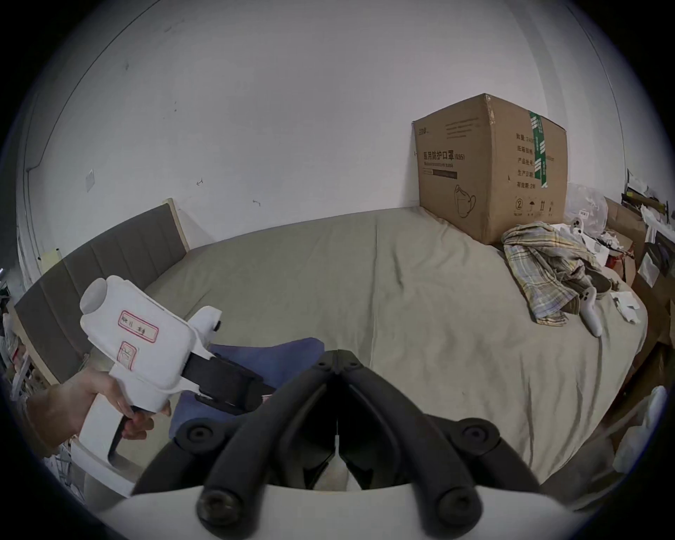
Prompt: Give me the depth of the surface at (433, 119). Use a full sentence.
Response: The distance between the camera and the surface at (433, 119) comes out to 65.7 centimeters.

Prompt: Which is the far one, the surface at (296, 285) or the surface at (452, 159)? Use a full sentence.
Response: Given the surface at (296, 285) and the surface at (452, 159), the farther one from the lens is the surface at (452, 159).

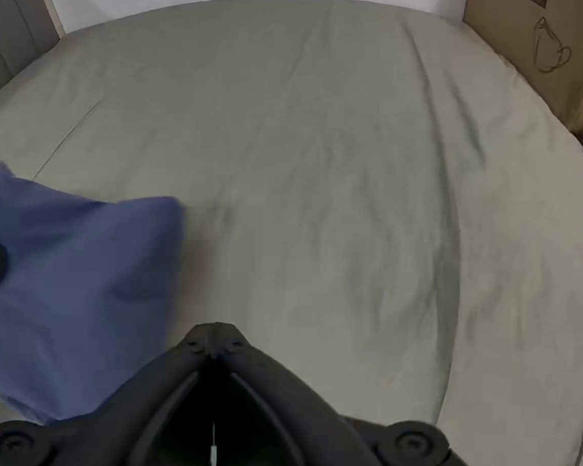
Prompt: Give me the depth of the surface at (456, 205). Use a full sentence.
Response: The distance between the camera and the surface at (456, 205) comes out to 27.3 centimeters.

Prompt: Which is the far one, the surface at (210, 198) or the surface at (266, 389)? Use a full sentence.
Response: Given the surface at (210, 198) and the surface at (266, 389), the farther one from the lens is the surface at (210, 198).

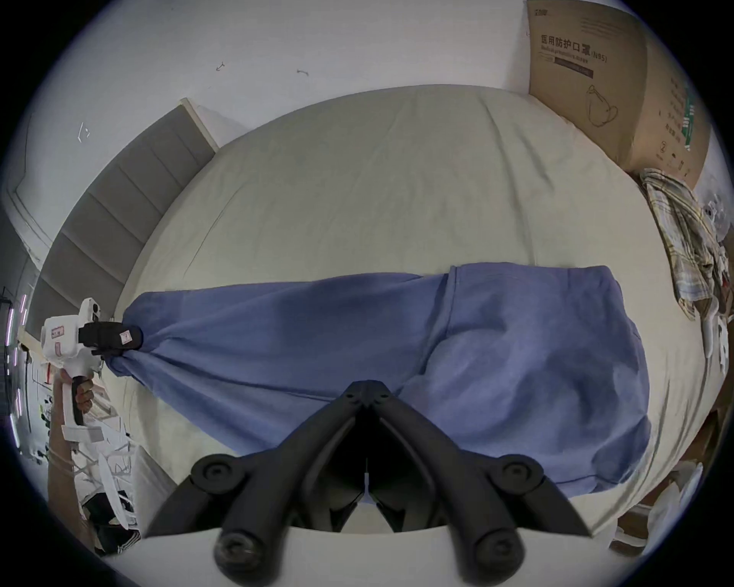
Prompt: Give me the depth of the surface at (347, 404). Use a full sentence.
Response: The distance between the camera and the surface at (347, 404) comes out to 8.1 centimeters.

Prompt: Which is the far one, the surface at (369, 105) or the surface at (466, 253)? Use a full sentence.
Response: Given the surface at (369, 105) and the surface at (466, 253), the farther one from the lens is the surface at (369, 105).

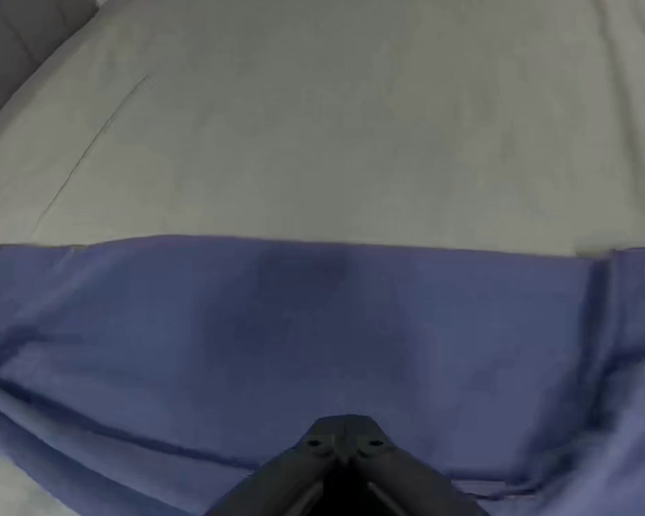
Prompt: Give me the depth of the surface at (345, 118). Use a full sentence.
Response: The distance between the camera and the surface at (345, 118) comes out to 27.6 centimeters.

Prompt: Which is the far one, the surface at (483, 353) or the surface at (587, 14)? Use a full sentence.
Response: Given the surface at (483, 353) and the surface at (587, 14), the farther one from the lens is the surface at (587, 14).

